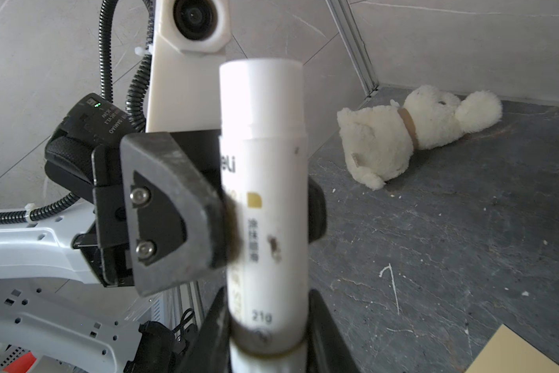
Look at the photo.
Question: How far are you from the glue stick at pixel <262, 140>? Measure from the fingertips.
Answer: I'd put it at 64 millimetres.

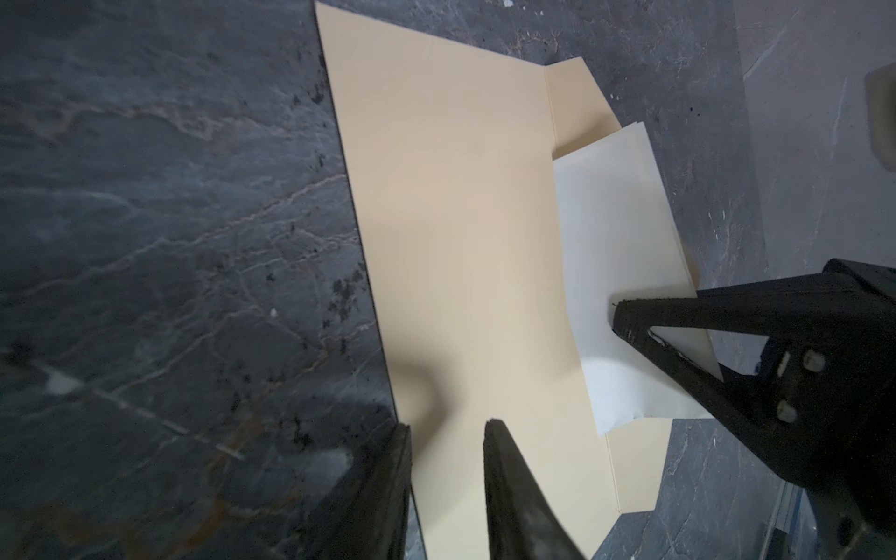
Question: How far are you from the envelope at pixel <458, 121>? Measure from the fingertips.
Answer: I'd put it at 105 millimetres.

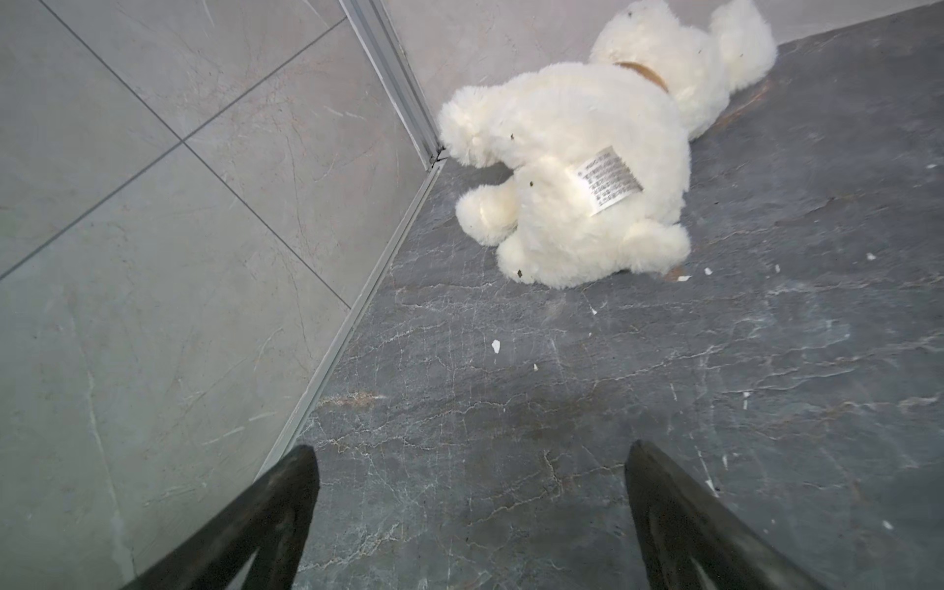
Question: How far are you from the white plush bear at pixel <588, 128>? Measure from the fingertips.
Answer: I'd put it at 158 millimetres.

